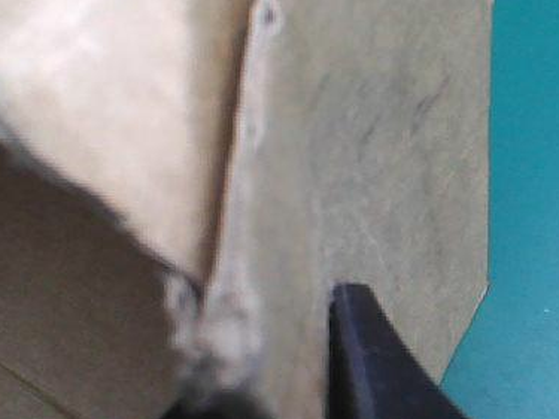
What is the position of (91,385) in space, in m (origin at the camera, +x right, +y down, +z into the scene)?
(-0.059, 0.055, 0.243)

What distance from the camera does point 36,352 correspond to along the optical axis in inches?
9.91

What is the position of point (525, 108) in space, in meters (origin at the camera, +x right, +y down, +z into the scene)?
(0.090, -0.037, 0.266)

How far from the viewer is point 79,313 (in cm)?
25.4

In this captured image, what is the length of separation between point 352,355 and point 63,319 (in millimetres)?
179

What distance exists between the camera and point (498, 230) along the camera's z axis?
0.244 meters

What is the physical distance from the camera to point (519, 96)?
0.885 ft

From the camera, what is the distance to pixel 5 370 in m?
0.252

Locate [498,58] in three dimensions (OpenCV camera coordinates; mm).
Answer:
(86, -59, 281)

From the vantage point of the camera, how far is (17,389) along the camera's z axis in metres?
0.248

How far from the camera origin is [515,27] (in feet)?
0.944

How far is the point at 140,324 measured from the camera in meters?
0.248

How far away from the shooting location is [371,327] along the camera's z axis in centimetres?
10.2
